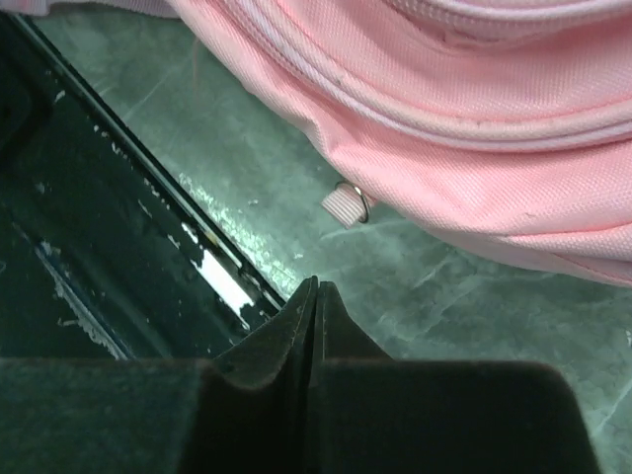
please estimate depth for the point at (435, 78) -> About 5.8 inches.
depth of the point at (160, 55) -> About 7.8 inches.
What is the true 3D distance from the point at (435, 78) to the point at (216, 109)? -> About 3.8 inches.
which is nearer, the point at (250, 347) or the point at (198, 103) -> The point at (250, 347).
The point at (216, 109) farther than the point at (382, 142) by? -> About 1.5 inches.
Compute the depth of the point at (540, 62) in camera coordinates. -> About 5.4 inches.
